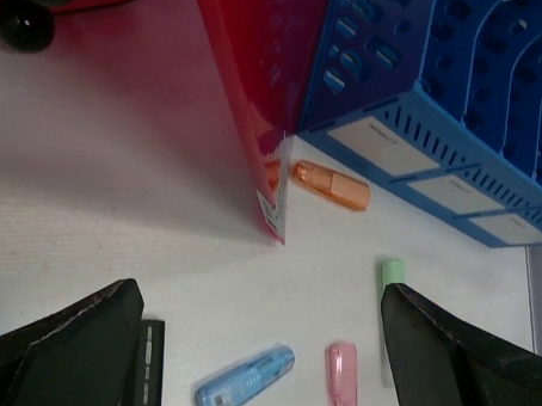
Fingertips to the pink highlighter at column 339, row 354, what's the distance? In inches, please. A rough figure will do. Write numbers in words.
eleven inches
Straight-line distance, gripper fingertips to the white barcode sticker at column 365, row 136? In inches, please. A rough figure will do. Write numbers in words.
ten inches
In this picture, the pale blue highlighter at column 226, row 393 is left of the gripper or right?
left
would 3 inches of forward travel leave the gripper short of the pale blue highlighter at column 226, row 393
no
